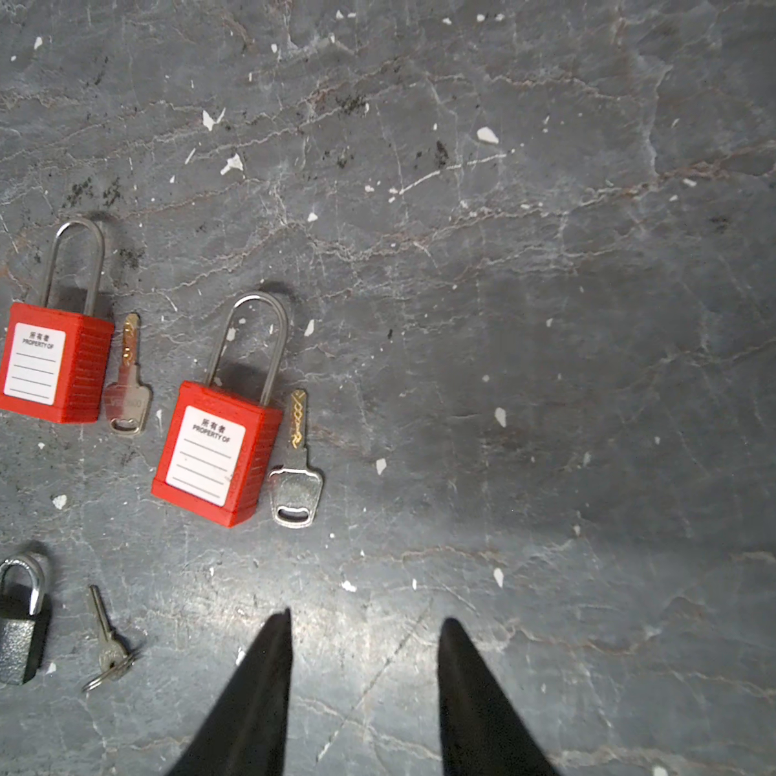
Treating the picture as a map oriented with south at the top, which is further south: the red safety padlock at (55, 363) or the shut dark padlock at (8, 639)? the red safety padlock
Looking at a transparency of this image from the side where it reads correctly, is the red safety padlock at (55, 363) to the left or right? left
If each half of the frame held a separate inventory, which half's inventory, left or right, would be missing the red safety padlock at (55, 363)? right
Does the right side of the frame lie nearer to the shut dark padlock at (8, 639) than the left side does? no
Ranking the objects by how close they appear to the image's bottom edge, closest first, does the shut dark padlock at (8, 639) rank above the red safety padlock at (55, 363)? yes
